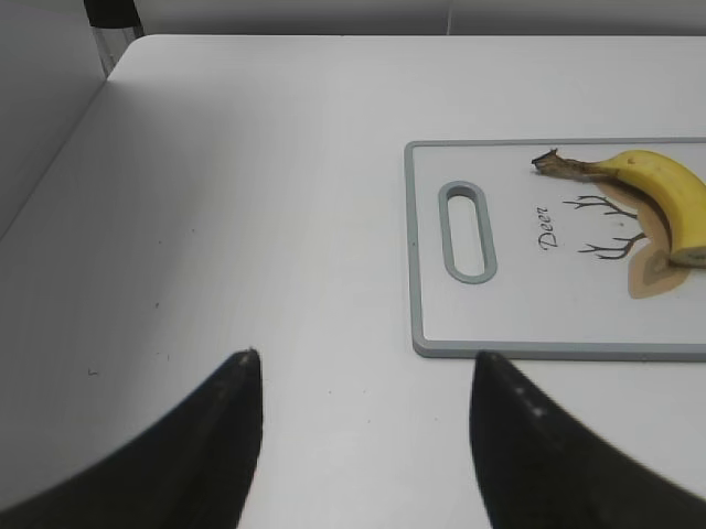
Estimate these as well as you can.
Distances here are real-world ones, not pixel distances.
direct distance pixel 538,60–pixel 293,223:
35.2 cm.
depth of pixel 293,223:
46.3 cm.
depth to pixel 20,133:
48.0 cm.
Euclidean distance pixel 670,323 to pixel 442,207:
18.8 cm.
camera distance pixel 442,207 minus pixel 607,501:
39.7 cm.
